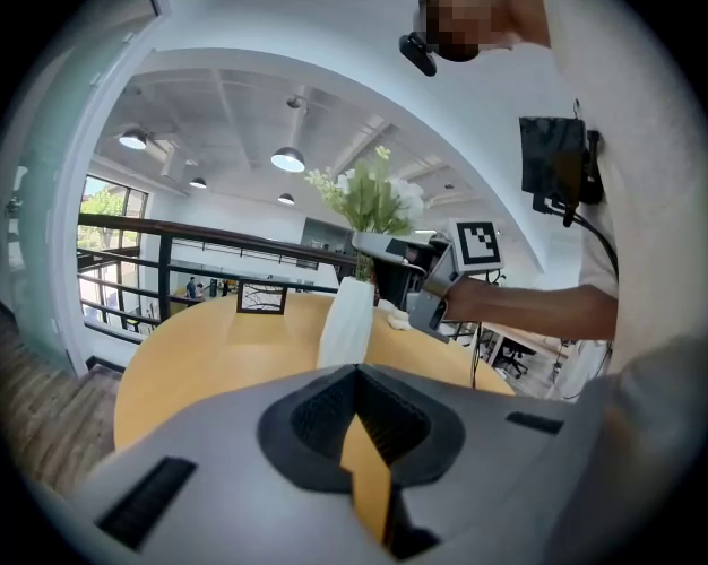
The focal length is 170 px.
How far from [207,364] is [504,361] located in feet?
10.439

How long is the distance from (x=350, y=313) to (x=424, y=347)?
0.429 meters

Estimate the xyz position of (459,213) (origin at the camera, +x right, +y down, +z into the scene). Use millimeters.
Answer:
(2931, -1942, 4119)

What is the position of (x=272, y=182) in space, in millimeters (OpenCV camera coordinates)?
(-2450, -3007, 4416)

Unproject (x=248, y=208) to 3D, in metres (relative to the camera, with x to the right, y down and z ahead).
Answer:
(-3.249, -2.290, 4.542)

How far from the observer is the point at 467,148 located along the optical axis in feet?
3.638

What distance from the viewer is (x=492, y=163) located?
1.313 metres

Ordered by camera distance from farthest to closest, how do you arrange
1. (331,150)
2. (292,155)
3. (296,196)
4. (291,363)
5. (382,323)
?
(296,196)
(331,150)
(292,155)
(382,323)
(291,363)

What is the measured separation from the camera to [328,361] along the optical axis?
229mm

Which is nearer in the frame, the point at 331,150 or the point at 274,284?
the point at 274,284

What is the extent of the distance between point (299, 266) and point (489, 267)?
6035mm

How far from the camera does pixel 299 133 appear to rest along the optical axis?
277.8cm

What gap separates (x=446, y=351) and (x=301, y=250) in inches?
29.79

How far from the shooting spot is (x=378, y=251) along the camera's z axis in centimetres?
22.3

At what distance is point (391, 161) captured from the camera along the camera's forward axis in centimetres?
323.0

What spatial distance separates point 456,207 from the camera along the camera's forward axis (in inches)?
159.72

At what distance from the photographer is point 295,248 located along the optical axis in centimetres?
80.0

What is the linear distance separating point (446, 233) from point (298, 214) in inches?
231.59

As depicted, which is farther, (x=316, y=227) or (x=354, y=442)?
(x=316, y=227)

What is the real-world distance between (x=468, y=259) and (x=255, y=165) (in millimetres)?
5861

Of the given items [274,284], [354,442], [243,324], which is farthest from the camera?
[274,284]

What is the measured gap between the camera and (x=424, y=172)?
10.259 feet
